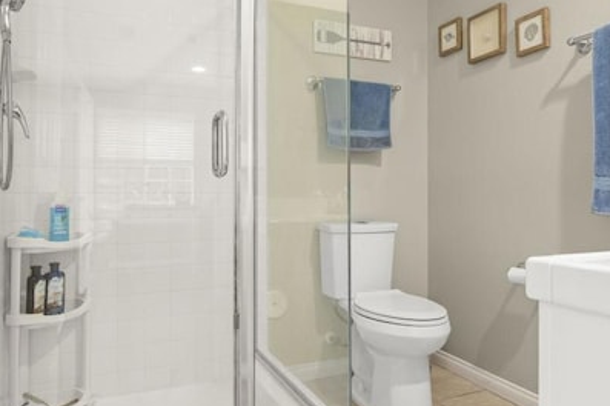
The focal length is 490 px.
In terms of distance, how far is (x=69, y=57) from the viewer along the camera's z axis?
2.02 meters

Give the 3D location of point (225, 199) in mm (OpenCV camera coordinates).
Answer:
(-353, -17, 2226)

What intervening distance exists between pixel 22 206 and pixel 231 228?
796 millimetres

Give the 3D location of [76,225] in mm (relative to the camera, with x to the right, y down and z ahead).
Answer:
(-914, 89, 2028)

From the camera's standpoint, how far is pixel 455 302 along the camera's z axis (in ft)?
8.26

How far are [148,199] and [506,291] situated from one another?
1630 millimetres

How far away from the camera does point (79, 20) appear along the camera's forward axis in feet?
6.67

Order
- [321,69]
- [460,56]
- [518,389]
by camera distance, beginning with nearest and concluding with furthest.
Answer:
[321,69], [518,389], [460,56]

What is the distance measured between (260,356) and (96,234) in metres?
0.94

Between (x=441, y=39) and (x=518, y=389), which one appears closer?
(x=518, y=389)

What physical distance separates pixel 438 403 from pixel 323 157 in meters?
1.26

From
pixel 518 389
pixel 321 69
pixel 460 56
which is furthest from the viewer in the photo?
pixel 460 56

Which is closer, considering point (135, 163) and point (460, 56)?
point (135, 163)

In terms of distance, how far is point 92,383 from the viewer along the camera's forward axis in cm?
205

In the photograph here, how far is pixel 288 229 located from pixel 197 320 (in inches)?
28.2

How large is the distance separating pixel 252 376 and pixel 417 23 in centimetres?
214

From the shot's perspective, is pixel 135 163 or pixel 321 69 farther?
pixel 135 163

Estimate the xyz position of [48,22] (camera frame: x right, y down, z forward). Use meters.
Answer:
(-1.00, -0.70, 1.98)

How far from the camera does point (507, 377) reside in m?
2.18

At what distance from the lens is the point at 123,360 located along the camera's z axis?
2.11 m

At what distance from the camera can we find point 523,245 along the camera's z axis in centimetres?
211

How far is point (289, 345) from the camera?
1.72 m

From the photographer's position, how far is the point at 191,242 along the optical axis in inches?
86.4
